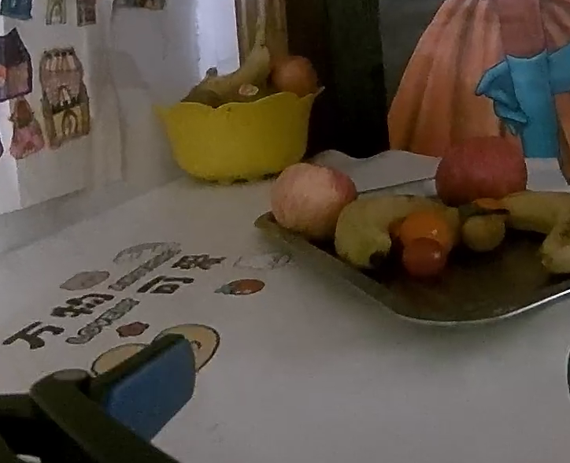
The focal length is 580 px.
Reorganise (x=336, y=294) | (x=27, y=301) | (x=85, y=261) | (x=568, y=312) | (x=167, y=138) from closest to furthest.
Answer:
(x=568, y=312), (x=336, y=294), (x=27, y=301), (x=85, y=261), (x=167, y=138)

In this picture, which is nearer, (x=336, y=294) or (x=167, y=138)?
(x=336, y=294)

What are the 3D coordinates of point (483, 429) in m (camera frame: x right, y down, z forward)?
(0.070, 0.073, 0.195)

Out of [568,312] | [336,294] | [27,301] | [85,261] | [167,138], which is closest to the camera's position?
[568,312]

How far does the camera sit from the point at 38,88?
0.54 meters

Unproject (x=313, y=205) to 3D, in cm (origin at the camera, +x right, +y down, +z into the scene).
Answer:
(2.0, -1.8, 40.9)

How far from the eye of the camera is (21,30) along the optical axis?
50.8 centimetres

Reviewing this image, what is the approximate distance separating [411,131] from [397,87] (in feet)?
0.27

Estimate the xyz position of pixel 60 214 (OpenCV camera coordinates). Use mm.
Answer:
(-234, -15, 573)

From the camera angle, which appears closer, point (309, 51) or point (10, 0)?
point (10, 0)

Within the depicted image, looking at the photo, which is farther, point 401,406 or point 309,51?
point 309,51

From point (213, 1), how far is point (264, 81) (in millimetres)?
226

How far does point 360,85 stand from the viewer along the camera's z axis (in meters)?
1.00

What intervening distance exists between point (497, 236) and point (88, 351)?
9.94 inches

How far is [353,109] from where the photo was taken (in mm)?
1019

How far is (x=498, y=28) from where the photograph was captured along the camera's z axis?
2.917 feet

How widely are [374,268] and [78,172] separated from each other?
378mm

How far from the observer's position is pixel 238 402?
236mm

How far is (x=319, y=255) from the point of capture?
356mm

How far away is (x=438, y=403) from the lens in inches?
8.54

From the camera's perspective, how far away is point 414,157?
0.76 meters

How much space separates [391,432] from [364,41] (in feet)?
2.88

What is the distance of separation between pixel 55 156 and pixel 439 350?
44.7 cm
